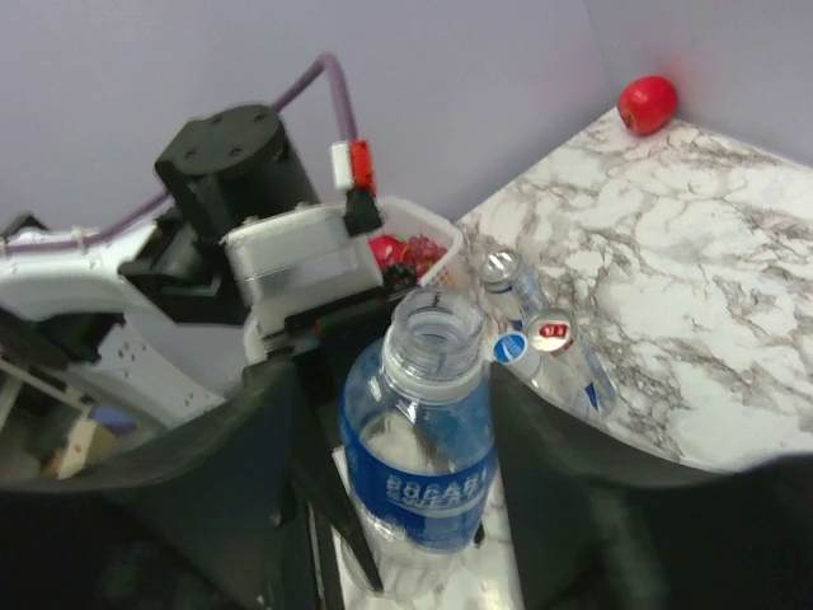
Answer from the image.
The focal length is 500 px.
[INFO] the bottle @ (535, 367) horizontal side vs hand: Right
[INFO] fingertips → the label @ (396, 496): 2.2 in
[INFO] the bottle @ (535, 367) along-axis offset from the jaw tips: 4.7 in
